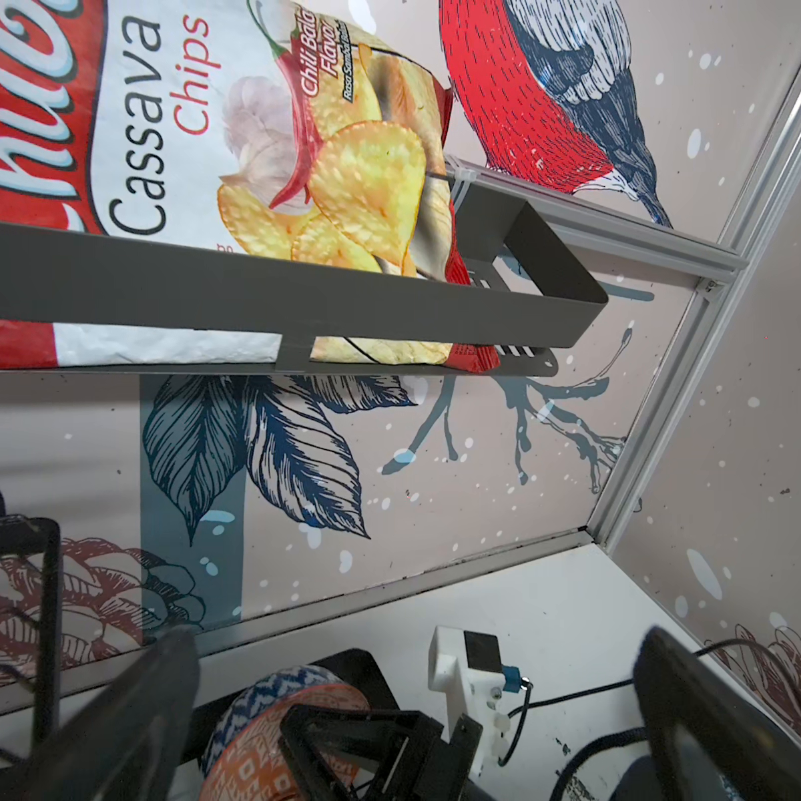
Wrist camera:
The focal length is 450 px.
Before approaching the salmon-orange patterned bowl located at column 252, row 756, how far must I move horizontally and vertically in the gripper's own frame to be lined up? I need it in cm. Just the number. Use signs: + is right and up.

[-9.2, -20.9]

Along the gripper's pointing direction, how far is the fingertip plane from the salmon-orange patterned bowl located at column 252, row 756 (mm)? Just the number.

86

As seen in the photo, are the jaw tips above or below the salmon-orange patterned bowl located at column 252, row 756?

above

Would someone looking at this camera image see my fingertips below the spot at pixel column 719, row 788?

no

